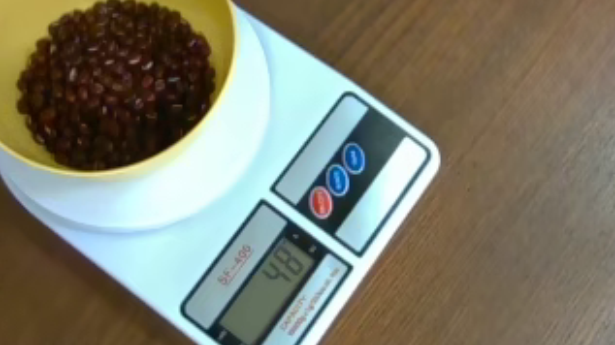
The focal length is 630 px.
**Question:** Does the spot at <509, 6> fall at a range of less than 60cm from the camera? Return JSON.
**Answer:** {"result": true}

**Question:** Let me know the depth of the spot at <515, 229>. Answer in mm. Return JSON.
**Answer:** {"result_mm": 339}

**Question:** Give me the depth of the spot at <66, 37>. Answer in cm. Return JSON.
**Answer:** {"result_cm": 30.2}

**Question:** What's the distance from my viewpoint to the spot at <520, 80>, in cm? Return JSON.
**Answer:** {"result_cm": 36.7}

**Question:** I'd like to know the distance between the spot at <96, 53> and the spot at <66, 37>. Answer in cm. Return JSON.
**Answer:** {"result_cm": 1.8}

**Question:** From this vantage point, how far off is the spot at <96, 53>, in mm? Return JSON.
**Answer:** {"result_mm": 299}

